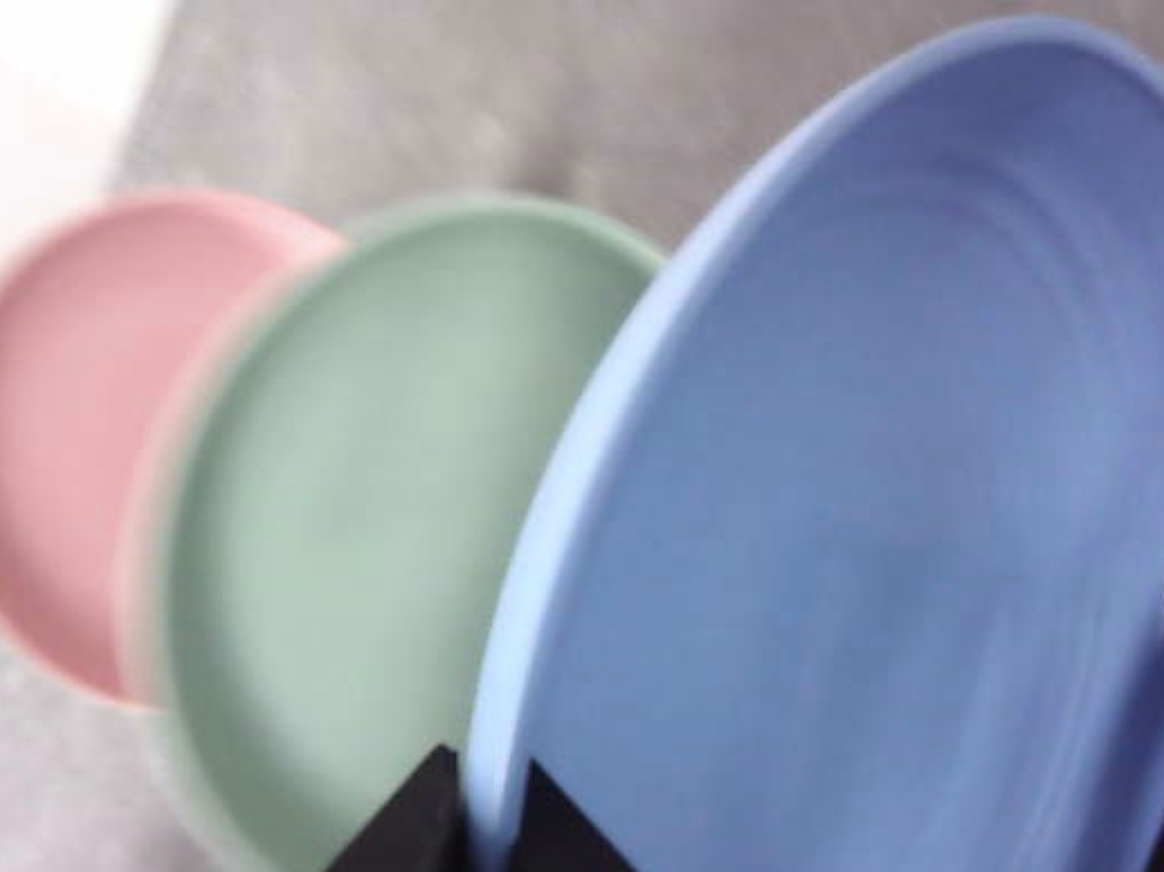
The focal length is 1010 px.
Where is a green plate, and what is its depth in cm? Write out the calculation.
Position in the image: (362, 461)
Edge pixels: (216, 849), (484, 196)
Size in the image = sqrt((484 - 216)^2 + (849 - 196)^2) = 706 px
True size ≈ 16.8 cm
Depth = focal length * true size / size in the image = 1010 * 16.8 / 706 = 24.0 cm
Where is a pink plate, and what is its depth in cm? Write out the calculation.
Position in the image: (75, 360)
Edge pixels: (0, 619), (193, 191)
Size in the image = sqrt((193 - 0)^2 + (619 - 191)^2) = 470 px
True size ≈ 16.9 cm
Depth = focal length * true size / size in the image = 1010 * 16.9 / 470 = 36.3 cm
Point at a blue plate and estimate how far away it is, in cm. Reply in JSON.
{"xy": [828, 639], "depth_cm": 16.9}
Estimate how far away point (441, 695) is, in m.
0.281
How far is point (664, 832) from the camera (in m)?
0.154
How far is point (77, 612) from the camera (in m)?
0.391
